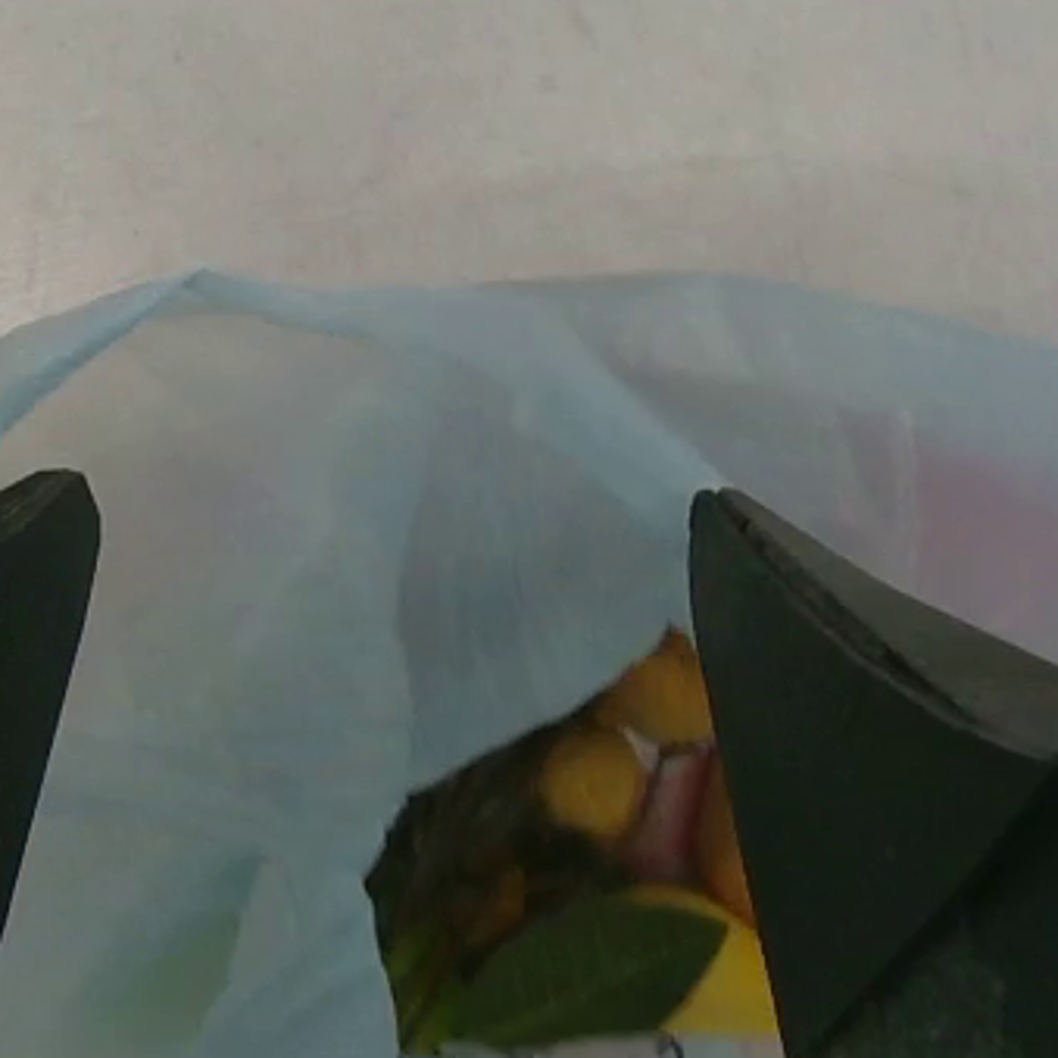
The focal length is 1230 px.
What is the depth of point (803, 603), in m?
0.105
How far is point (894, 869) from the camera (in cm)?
8.4
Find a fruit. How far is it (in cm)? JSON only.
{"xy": [660, 700], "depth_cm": 26.0}
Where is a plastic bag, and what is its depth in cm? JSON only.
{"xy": [394, 510], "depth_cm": 29.9}
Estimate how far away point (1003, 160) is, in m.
0.378
